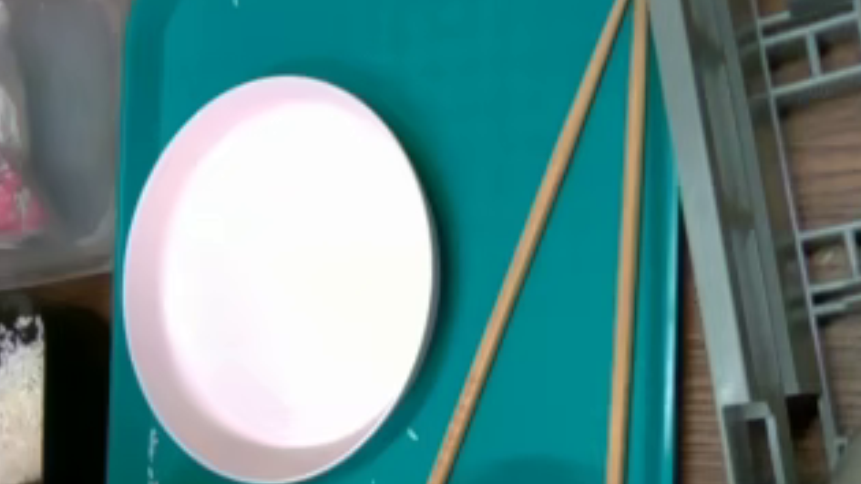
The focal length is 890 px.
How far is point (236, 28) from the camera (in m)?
0.446
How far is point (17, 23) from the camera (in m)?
0.416
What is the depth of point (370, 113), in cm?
38.0
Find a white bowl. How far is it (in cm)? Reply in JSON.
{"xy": [282, 250], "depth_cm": 42.1}
